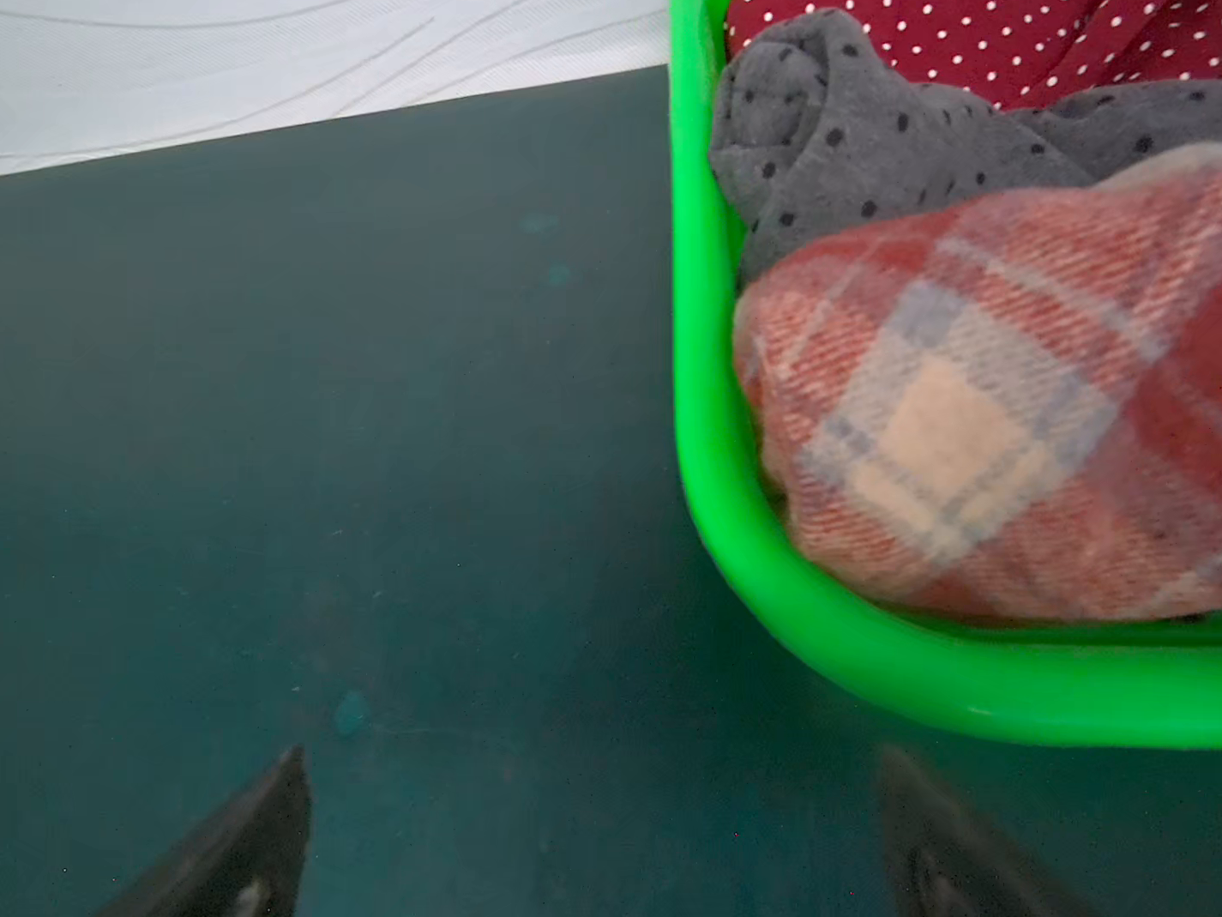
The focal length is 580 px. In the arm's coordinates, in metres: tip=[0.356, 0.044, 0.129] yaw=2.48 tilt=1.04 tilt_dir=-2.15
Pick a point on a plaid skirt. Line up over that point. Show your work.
Plaid skirt: at (1079, 389)
Spot straight below the gripper: (620, 834)
Error right in the image ~ 0.099 m
Error up in the image ~ 0.065 m
Image right, in the arm's axes = (cos(yaw), sin(yaw)) = (cos(2.48), sin(2.48)) = (-0.789, 0.614)
Image up, in the arm's axes = (-sin(yaw), cos(yaw)) = (-0.614, -0.789)
Move = error right * image right + error up * image up = 0.099 * (-0.789, 0.614) + 0.065 * (-0.614, -0.789) = (-0.118, 0.010) m
Target = tip + move = (0.356, 0.044) + (-0.118, 0.010) = (0.238, 0.054) m
Length of the move = sqrt((-0.118)**2 + 0.010**2) = 0.118 m
Already lined up (within 0.02 m)? 0.118 >= 0.02, so no
